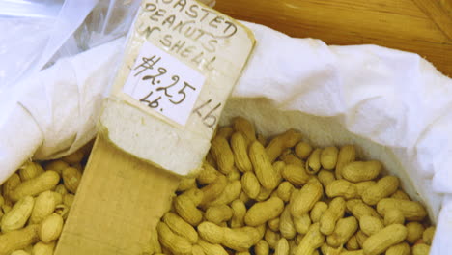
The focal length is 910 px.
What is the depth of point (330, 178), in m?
0.636
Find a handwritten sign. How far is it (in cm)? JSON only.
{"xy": [164, 83], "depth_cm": 55.4}
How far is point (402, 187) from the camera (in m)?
0.634
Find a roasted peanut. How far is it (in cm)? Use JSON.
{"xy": [230, 236], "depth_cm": 60.3}
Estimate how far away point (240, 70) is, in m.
0.581
